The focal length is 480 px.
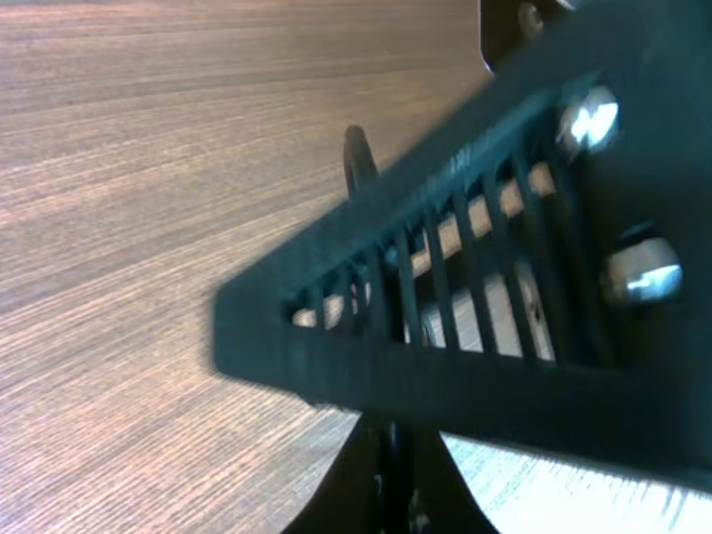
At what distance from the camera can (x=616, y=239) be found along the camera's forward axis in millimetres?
54

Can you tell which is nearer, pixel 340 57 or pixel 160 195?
pixel 160 195

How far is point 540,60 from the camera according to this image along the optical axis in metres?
0.060

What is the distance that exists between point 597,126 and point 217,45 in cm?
45.5

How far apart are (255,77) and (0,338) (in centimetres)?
28.8

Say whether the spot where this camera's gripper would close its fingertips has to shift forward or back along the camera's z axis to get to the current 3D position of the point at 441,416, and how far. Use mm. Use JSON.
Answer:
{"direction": "back", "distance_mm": 39}

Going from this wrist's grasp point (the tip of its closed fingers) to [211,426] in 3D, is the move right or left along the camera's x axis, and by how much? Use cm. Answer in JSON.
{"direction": "left", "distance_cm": 9.3}

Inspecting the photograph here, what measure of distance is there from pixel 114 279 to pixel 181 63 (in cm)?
20.8

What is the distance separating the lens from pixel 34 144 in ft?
1.104

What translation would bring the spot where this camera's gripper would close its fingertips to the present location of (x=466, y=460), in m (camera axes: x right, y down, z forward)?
(0.074, 0.108, 0.252)

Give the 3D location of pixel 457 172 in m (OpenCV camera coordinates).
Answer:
(0.014, -0.013, 0.065)

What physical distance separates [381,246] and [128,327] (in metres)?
0.276

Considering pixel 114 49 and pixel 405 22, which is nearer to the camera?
pixel 114 49

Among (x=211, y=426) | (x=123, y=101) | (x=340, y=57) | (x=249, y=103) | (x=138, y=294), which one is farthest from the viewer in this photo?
(x=340, y=57)

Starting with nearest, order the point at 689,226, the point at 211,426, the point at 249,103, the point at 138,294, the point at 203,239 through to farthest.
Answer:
the point at 689,226 → the point at 211,426 → the point at 138,294 → the point at 203,239 → the point at 249,103

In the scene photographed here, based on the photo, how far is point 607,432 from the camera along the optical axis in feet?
0.152

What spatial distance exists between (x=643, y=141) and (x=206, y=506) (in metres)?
0.291

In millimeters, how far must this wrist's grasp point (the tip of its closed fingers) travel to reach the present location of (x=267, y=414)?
232

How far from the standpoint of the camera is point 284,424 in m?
0.311

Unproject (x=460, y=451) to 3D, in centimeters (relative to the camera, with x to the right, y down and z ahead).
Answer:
(7.8, 13.6, 34.9)

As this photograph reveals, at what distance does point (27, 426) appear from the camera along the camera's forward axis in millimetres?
263

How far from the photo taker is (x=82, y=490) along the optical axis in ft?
0.849

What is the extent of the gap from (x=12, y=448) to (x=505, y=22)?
0.295 m

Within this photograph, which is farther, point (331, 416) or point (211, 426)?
point (331, 416)

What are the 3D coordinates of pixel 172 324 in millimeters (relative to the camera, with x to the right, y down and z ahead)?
(-115, 36, 315)

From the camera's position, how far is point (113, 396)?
0.284m

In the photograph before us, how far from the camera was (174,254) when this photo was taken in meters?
0.338
